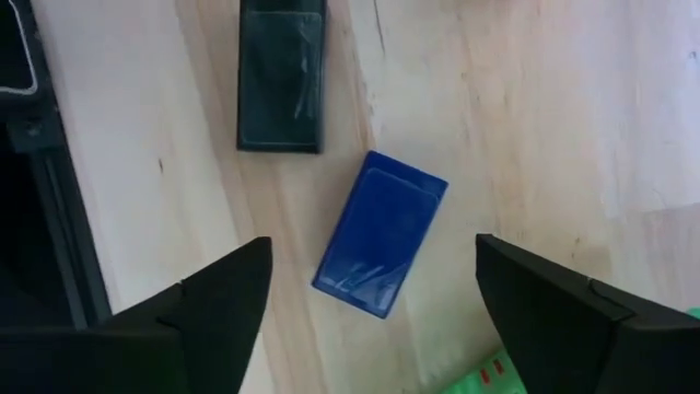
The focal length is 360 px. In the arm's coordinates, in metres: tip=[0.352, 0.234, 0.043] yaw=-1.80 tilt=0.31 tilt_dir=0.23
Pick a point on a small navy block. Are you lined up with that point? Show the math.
Small navy block: pixel (392, 204)
Spot straight below the gripper: (387, 231)
Offset right in the image ≈ 0.001 m
Offset up in the image ≈ 0.012 m
Image right, in the arm's axes = (cos(yaw), sin(yaw)) = (cos(-1.80), sin(-1.80)) = (-0.227, -0.974)
Image up, in the arm's axes = (-sin(yaw), cos(yaw)) = (0.974, -0.227)
Move = offset right * image right + offset up * image up = 0.001 * (-0.227, -0.974) + 0.012 * (0.974, -0.227) = (0.011, -0.004) m
Target = tip + move = (0.352, 0.234) + (0.011, -0.004) = (0.363, 0.230) m
Distance to move = sqrt(0.011^2 + (-0.004)^2) = 0.012 m
Lined up (within 0.02 m)? 0.012 < 0.02, so yes
